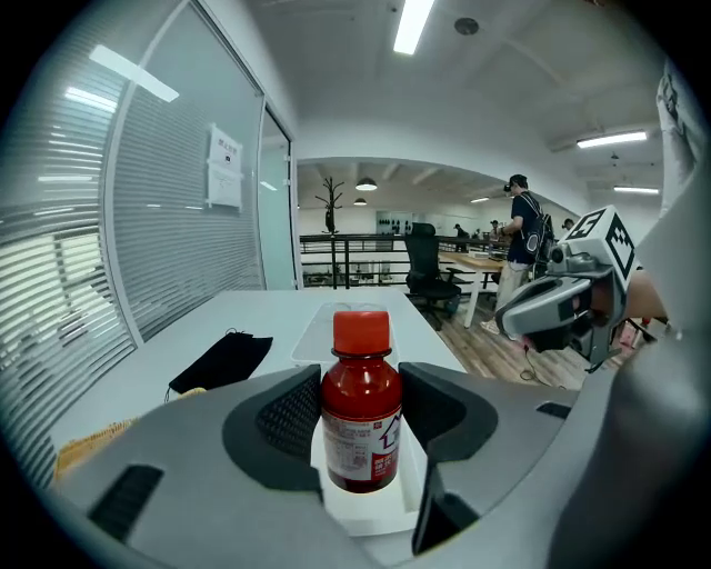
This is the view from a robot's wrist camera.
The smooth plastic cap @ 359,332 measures 27 mm across.
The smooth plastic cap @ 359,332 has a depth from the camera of 77 mm.
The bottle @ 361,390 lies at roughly 71 mm from the camera.
